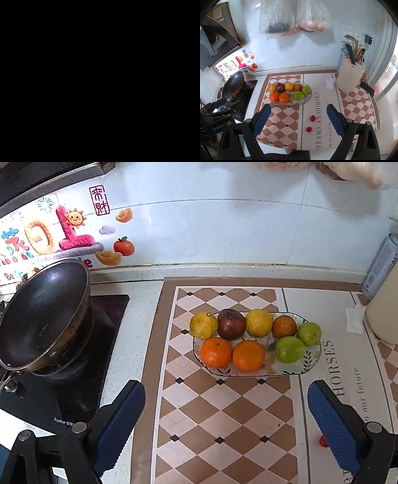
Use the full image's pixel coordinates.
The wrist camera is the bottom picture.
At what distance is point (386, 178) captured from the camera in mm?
222

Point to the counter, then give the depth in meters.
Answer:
[138,334], 0.515 meters

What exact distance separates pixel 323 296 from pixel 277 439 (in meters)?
0.408

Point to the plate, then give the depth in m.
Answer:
[313,363], 0.401 m

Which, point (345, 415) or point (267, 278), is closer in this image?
point (345, 415)

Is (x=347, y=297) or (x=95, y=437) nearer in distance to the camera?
(x=95, y=437)

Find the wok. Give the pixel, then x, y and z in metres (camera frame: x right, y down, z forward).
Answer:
[45,317], at (-0.420, -0.013, 0.490)

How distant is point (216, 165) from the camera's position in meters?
0.358

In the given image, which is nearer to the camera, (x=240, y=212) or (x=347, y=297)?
(x=240, y=212)

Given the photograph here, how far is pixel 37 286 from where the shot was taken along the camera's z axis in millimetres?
484

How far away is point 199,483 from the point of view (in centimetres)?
31.5

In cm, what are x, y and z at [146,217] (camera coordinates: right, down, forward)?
(-13.2, -25.1, 47.1)

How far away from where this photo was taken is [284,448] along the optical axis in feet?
1.105

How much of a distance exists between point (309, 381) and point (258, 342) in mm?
143

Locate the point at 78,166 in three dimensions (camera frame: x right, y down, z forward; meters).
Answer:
(-0.233, -0.281, 0.280)

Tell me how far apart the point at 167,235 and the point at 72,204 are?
0.897 ft

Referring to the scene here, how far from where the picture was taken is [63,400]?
42.0 cm

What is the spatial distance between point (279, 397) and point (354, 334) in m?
0.270

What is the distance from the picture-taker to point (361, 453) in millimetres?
54

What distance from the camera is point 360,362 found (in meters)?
0.412
